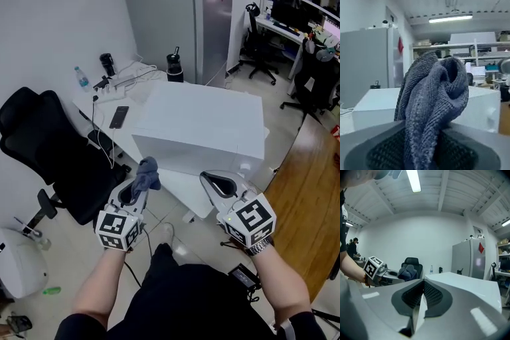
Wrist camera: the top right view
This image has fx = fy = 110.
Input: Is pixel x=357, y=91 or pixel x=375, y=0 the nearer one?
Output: pixel x=357, y=91
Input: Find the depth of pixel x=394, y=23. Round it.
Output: 178 cm
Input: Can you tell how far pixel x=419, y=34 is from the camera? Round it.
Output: 382 cm
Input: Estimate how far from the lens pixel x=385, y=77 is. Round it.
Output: 92 cm
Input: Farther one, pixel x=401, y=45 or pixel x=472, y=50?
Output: pixel x=472, y=50
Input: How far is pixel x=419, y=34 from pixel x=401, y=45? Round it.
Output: 306 cm
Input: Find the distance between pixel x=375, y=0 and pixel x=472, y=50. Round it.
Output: 290 cm
